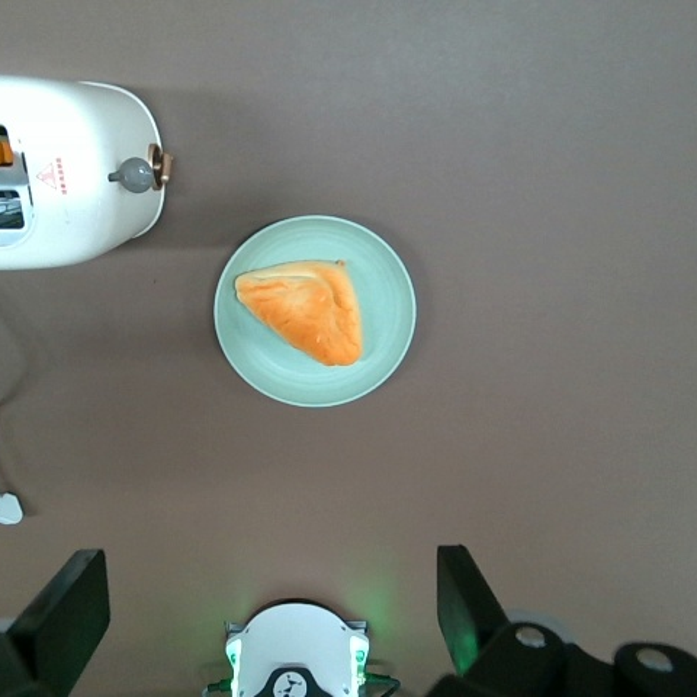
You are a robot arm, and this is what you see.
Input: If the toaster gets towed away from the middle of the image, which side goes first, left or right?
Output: left
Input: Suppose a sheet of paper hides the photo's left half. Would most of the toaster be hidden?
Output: yes
